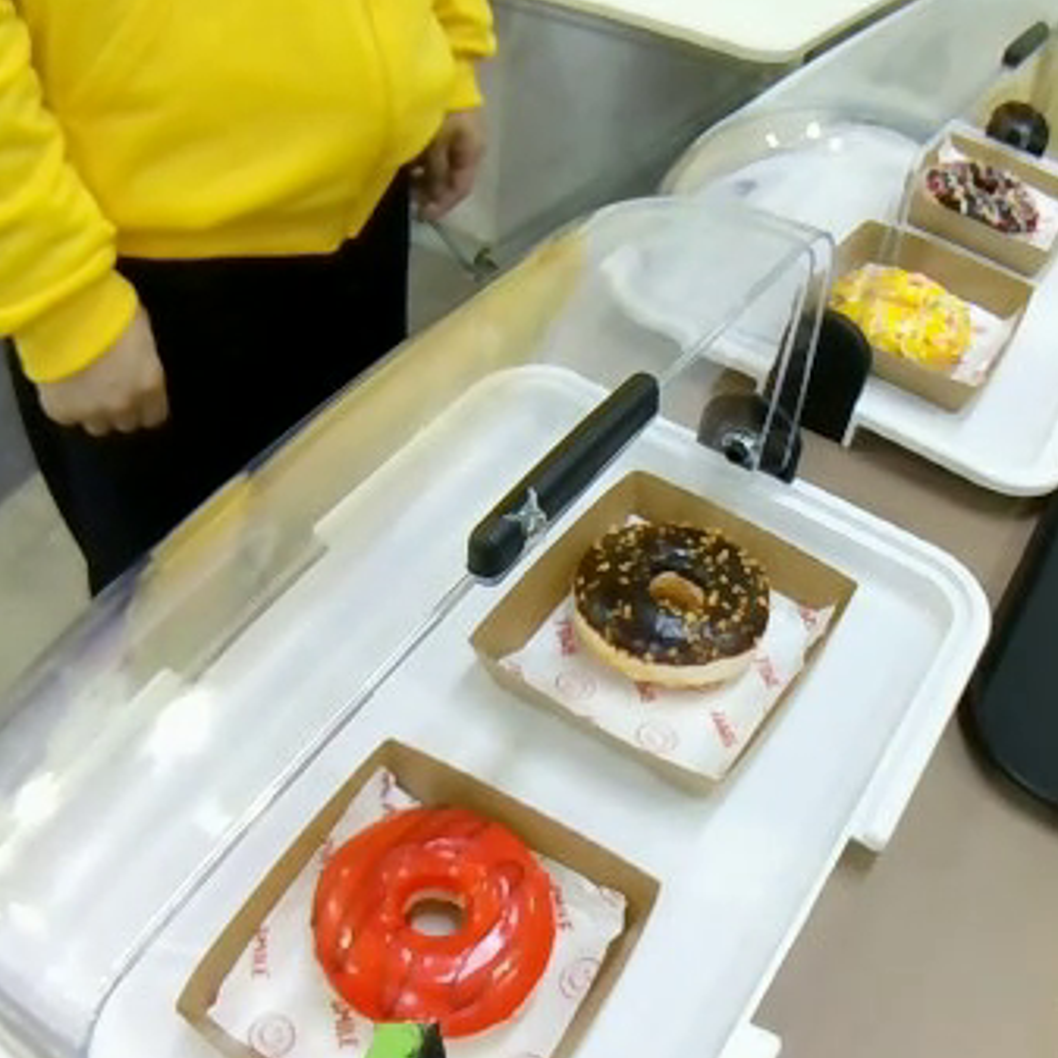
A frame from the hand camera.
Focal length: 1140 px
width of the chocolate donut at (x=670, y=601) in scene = 89 millimetres
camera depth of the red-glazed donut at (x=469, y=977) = 393 millimetres
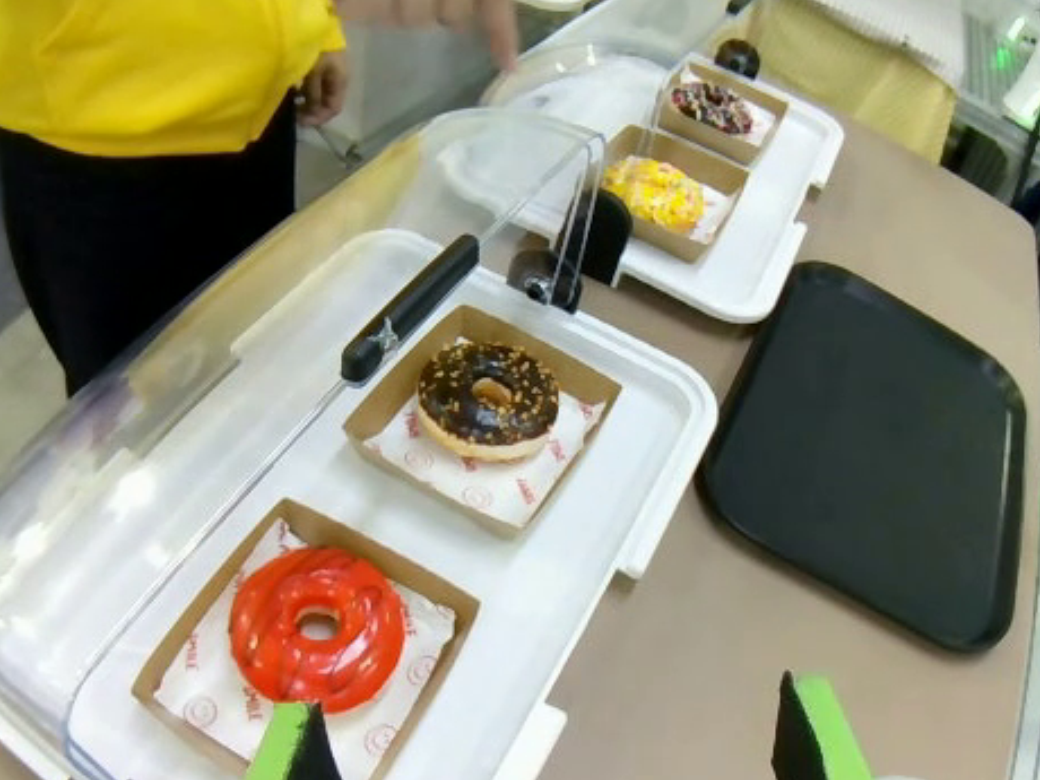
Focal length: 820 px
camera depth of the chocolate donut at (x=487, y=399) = 524 millimetres
